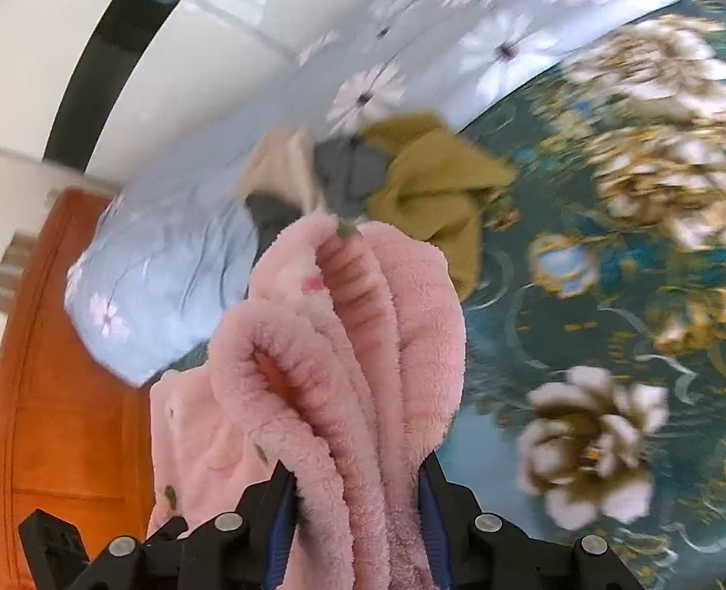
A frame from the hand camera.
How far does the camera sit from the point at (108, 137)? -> about 1.159 m
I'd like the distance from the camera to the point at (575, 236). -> about 0.342 m
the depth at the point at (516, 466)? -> about 0.304 m
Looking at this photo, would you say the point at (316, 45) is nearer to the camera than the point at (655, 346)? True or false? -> false
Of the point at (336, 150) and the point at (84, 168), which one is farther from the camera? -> the point at (84, 168)
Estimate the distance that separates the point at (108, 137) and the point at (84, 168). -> about 0.239 m
